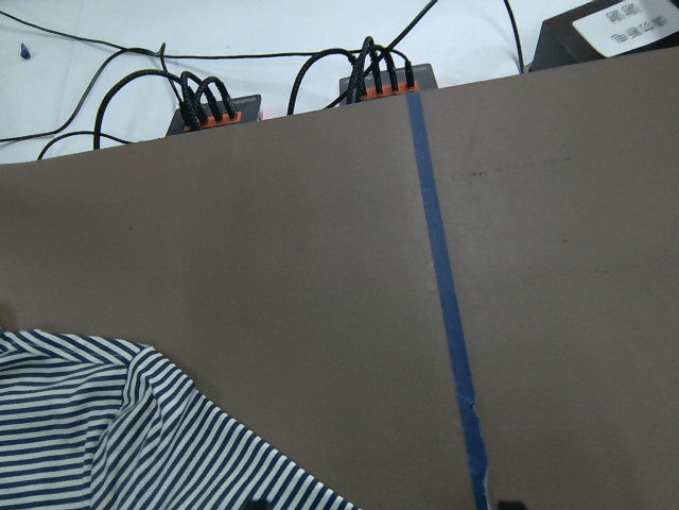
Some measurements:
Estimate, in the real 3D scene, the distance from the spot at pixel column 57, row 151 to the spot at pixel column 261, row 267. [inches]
approx. 14.5 inches
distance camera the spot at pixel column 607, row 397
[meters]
approx. 0.263 meters
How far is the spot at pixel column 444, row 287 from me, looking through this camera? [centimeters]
approx. 30.3 centimeters
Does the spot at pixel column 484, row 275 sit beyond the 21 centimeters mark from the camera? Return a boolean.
true
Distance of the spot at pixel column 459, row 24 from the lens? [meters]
approx. 0.529 meters
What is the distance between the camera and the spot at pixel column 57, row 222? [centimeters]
approx. 37.0 centimeters
